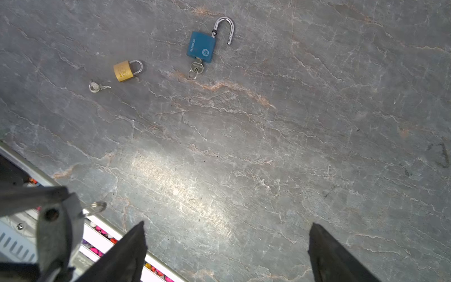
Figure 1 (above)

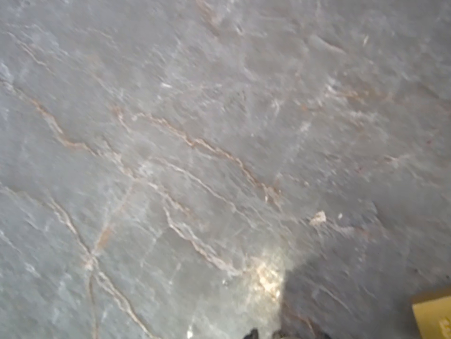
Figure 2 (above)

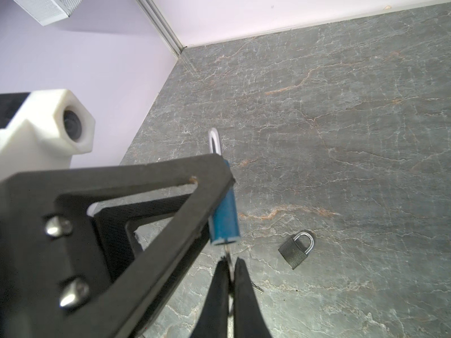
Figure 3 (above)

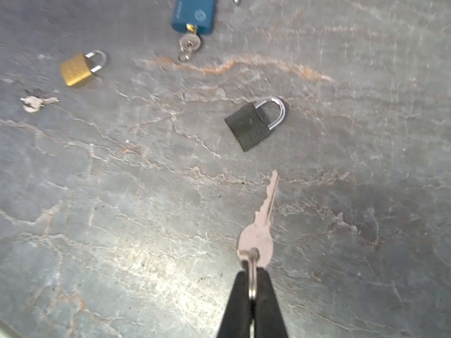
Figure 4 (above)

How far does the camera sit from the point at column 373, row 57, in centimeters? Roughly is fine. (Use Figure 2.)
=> roughly 9 centimetres
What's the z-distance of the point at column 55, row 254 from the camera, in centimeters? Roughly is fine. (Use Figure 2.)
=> roughly 15 centimetres
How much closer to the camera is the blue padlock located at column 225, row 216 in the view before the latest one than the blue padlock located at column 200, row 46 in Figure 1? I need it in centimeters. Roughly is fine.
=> 19 centimetres
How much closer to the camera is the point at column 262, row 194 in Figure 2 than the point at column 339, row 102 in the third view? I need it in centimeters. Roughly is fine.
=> 23 centimetres
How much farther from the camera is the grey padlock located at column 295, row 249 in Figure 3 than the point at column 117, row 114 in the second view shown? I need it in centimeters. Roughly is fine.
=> 14 centimetres
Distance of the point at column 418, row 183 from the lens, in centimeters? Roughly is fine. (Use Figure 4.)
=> roughly 19 centimetres
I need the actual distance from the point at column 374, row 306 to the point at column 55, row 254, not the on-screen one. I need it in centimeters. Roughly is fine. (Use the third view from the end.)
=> roughly 13 centimetres
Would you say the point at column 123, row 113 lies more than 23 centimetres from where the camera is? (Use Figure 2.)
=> no
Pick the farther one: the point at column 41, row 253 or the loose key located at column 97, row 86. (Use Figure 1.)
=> the loose key located at column 97, row 86
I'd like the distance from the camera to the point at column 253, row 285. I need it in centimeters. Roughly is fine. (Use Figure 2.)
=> roughly 12 centimetres
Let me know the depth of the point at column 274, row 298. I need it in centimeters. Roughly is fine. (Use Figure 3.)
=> roughly 28 centimetres
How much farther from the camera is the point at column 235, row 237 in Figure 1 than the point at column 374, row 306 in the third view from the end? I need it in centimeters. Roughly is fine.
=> 22 centimetres
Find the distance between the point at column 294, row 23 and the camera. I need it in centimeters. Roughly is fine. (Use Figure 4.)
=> roughly 22 centimetres
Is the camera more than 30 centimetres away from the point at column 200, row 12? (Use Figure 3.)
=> yes
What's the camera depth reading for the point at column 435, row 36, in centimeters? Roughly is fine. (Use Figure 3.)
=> roughly 31 centimetres
